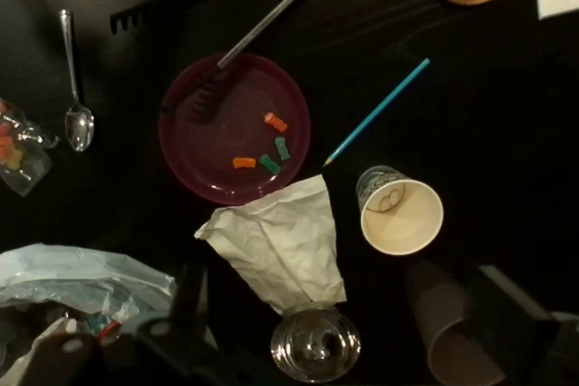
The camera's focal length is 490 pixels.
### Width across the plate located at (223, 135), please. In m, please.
It's about 0.186 meters across.

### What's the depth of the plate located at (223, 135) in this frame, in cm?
61.5 centimeters or so.

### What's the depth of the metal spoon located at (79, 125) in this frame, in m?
The camera is 0.605 meters from the metal spoon located at (79, 125).

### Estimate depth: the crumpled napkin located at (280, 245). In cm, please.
Depth: 66.0 centimeters.

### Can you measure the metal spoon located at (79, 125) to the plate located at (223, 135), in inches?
I get 7.1 inches.

